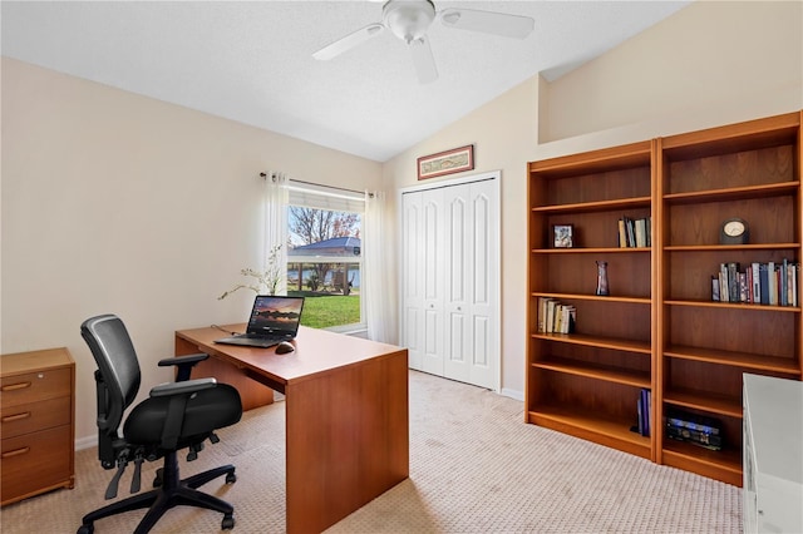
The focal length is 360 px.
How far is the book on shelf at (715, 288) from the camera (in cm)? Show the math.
Edge pixels: (715, 275), (715, 301)
Real size ≈ 16.5 cm
Size in the image = 301 − 275 = 26 px
Depth = focal length × real size ÷ size in the image = 360 × 16.5 ÷ 26 = 228.5 cm
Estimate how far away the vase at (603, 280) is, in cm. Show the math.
Edge pixels: (603, 261), (602, 295)
Real size ≈ 26.6 cm
Size in the image = √((603 − 602)² + (295 − 261)²) = 34 px
Depth = focal length × real size ÷ size in the image = 360 × 26.6 ÷ 34 = 281.6 cm
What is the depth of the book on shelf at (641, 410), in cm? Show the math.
Edge pixels: (644, 388), (641, 435)
Real size ≈ 32.5 cm
Size in the image = √((644 − 641)² + (435 − 388)²) = 47 px
Depth = focal length × real size ÷ size in the image = 360 × 32.5 ÷ 47 = 248.9 cm
